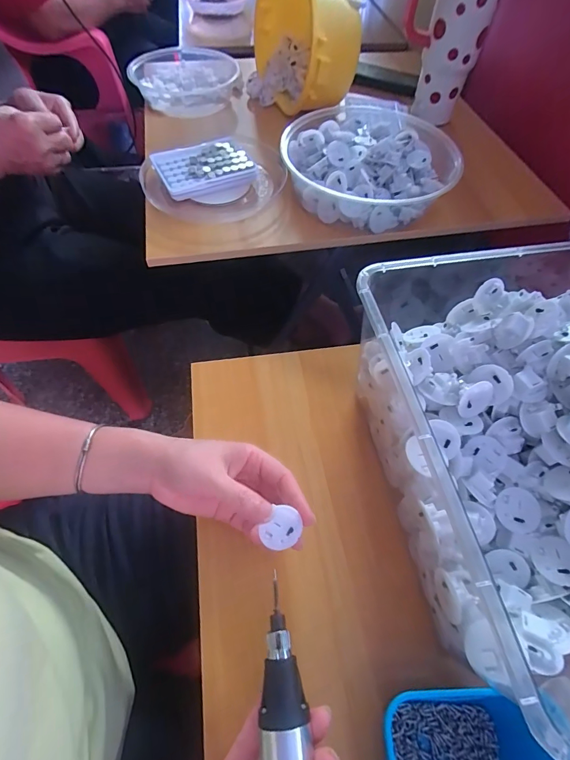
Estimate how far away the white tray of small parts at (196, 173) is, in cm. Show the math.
Opposite edges: (160, 179), (252, 160)
Actual size ≈ 13.1 cm
Size in the image = √((252 − 160)² + (179 − 160)²) = 94 px
Focal length ≈ 370 px
Distance from the camera = focal length × actual size ÷ size in the image = 370 × 13.1 ÷ 94 = 51.6 cm
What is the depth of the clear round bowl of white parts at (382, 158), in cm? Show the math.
Opposite edges: (284, 165), (464, 165)
Actual size ≈ 25.7 cm
Size in the image = 464 − 284 = 180 px
Distance from the camera = focal length × actual size ÷ size in the image = 370 × 25.7 ÷ 180 = 52.8 cm
